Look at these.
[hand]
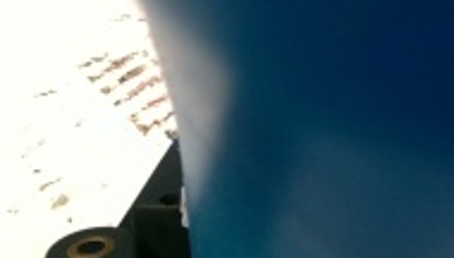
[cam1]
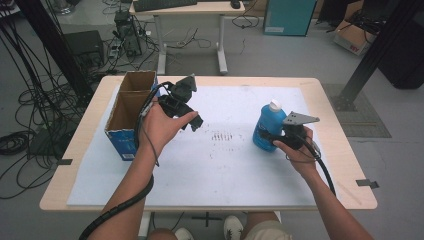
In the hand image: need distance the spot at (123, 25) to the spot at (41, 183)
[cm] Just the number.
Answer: 10.4
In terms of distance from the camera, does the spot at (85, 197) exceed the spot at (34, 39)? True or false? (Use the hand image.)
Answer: False
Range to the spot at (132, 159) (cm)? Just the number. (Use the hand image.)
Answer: 20.7
